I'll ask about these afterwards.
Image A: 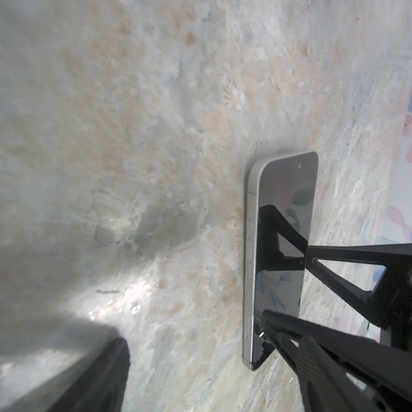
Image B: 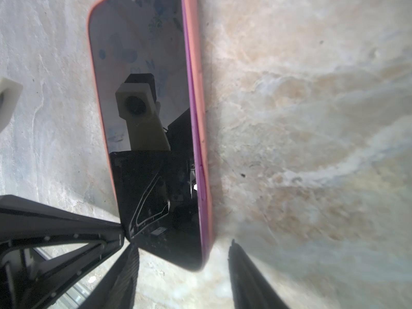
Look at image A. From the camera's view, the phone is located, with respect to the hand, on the right.
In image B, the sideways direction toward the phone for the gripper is left.
